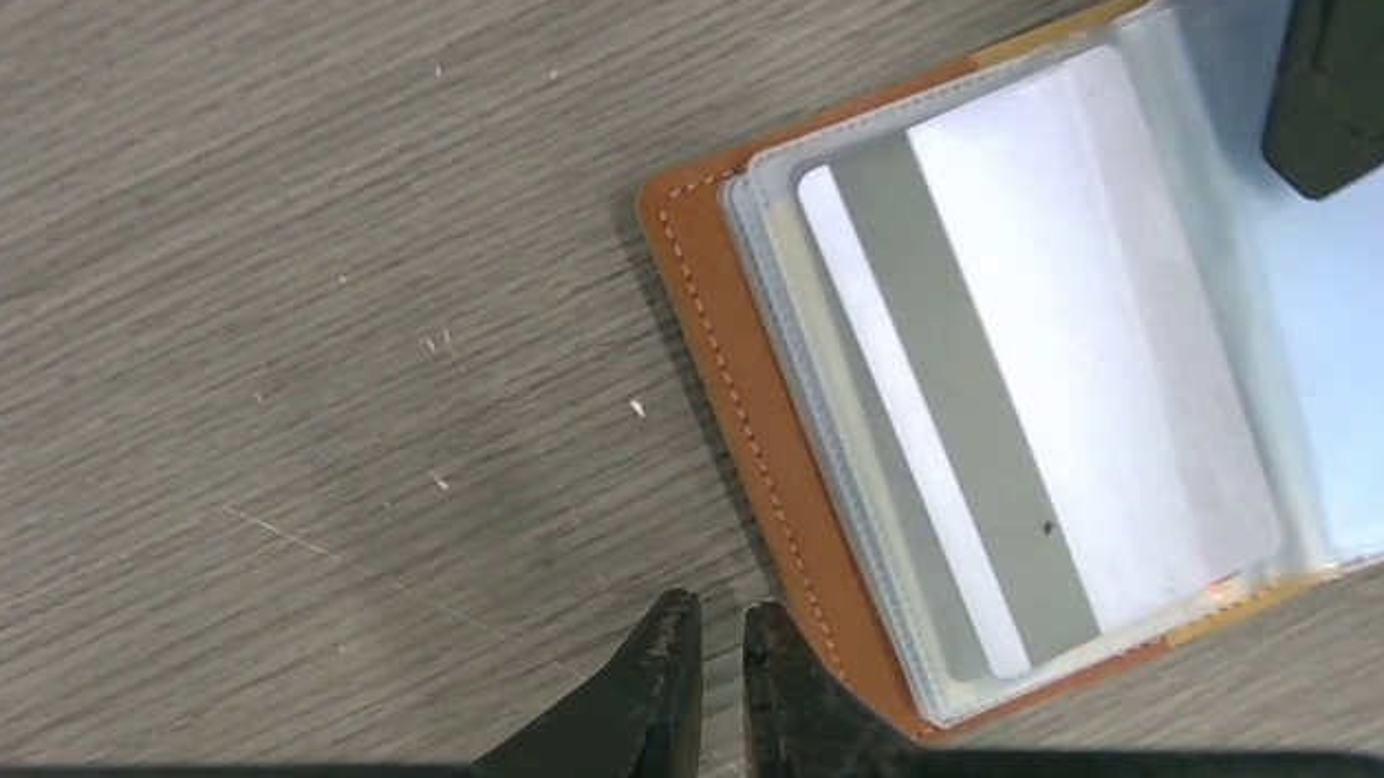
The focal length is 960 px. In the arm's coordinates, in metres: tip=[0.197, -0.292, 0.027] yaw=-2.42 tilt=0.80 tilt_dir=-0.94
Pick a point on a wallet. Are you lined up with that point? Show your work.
Wallet: at (1120, 391)
Spot straight below the gripper: (712, 607)
Offset right in the picture ≈ 0.063 m
Offset up in the picture ≈ 0.035 m
Picture right, in the arm's axes = (cos(yaw), sin(yaw)) = (cos(-2.42), sin(-2.42)) = (-0.751, -0.661)
Picture up, in the arm's axes = (-sin(yaw), cos(yaw)) = (0.661, -0.751)
Move = offset right · picture right + offset up · picture up = 0.063 · (-0.751, -0.661) + 0.035 · (0.661, -0.751) = (-0.024, -0.068) m
Target = tip + move = (0.197, -0.292) + (-0.024, -0.068) = (0.173, -0.360) m
Length of the move = √((-0.024)² + (-0.068)²) = 0.072 m
Lined up (within 0.02 m)? 0.072 ≥ 0.02, so no
